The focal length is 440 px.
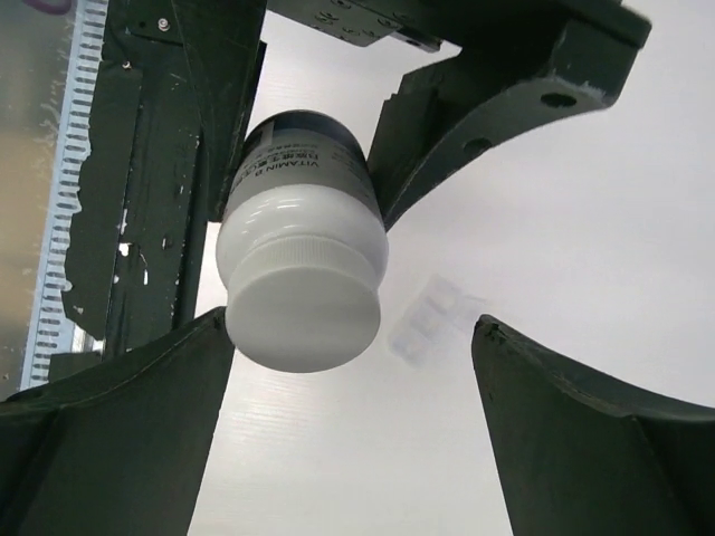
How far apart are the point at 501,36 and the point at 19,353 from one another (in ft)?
1.573

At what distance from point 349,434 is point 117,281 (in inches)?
10.77

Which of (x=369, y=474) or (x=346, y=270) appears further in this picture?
(x=369, y=474)

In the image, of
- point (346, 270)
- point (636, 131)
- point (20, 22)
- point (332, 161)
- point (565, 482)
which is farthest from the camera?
point (636, 131)

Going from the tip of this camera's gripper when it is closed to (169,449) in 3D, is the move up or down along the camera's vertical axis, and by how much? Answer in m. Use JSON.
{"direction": "down", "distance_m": 0.024}

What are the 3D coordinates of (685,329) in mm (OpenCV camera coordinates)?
(378, 72, 502)

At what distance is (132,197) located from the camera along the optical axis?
418 mm

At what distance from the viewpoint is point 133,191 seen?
0.418 meters

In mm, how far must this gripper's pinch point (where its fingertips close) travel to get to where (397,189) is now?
48

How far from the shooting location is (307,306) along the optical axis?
0.350ft

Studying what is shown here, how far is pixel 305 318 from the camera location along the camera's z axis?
0.109 meters

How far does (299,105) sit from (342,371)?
0.896 ft

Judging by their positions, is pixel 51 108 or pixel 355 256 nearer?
pixel 355 256

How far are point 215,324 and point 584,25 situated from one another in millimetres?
120

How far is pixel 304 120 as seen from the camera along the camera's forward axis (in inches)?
6.01

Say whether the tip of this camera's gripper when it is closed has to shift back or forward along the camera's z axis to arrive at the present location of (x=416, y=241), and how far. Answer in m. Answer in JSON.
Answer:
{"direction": "forward", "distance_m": 0.308}

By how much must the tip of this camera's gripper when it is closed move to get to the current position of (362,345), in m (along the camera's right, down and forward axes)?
(0.004, 0.003, -0.032)

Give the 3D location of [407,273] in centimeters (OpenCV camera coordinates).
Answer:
(5.0, 0.6, 45.6)

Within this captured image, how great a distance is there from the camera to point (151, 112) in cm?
41.9

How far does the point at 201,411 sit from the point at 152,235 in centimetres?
34.6

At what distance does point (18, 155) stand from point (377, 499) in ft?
1.589

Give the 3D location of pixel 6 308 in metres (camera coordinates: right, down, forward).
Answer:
(-0.328, 0.038, 0.402)

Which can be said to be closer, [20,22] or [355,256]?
[355,256]

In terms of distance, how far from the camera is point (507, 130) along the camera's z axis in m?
0.120

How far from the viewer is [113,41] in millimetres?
413

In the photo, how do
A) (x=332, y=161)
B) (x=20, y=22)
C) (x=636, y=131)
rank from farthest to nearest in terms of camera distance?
(x=636, y=131) → (x=20, y=22) → (x=332, y=161)

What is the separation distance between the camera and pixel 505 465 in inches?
4.53
